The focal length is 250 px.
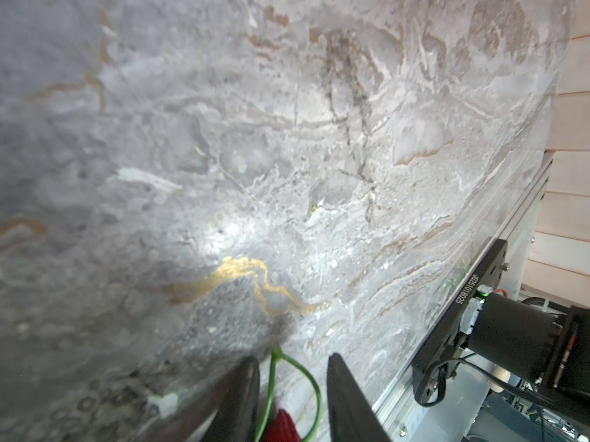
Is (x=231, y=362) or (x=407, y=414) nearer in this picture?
(x=231, y=362)

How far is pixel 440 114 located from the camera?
5.58 inches

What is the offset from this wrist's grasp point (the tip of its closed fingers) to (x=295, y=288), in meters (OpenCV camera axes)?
(0.002, -0.028, 0.008)

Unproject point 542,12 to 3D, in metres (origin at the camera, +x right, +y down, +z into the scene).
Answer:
(0.199, -0.157, 0.206)

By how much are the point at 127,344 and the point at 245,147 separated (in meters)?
0.06

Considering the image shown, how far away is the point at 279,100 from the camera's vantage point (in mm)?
77

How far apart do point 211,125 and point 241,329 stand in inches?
2.53

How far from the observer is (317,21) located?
7.9 cm

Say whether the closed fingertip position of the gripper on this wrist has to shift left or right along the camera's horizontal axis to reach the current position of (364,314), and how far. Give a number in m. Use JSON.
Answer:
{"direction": "right", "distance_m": 0.042}

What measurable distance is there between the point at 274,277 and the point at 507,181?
0.30 meters

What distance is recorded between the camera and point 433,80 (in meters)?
0.13

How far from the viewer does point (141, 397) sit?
0.07m

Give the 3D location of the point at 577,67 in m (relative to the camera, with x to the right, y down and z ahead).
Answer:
(0.386, -0.196, 0.350)

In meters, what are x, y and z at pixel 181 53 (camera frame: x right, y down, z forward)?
(-0.026, -0.036, 0.058)

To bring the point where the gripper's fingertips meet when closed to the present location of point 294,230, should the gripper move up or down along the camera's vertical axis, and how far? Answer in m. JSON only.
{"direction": "up", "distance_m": 0.050}

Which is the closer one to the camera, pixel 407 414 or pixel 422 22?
pixel 422 22

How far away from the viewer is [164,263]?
2.61 inches

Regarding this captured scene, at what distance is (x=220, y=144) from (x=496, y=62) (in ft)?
0.68

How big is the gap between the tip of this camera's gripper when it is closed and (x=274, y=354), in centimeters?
1.1

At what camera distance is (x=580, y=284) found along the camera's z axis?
1.491ft

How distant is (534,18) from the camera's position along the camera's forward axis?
0.20m

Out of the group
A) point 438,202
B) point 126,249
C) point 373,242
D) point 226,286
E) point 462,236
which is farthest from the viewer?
point 462,236

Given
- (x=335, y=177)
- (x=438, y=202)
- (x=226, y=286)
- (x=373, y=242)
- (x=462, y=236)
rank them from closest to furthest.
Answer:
(x=226, y=286)
(x=335, y=177)
(x=373, y=242)
(x=438, y=202)
(x=462, y=236)

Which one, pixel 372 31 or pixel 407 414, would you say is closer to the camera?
pixel 372 31

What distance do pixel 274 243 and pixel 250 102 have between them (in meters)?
0.04

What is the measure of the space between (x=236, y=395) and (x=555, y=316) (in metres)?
0.30

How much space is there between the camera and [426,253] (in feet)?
0.58
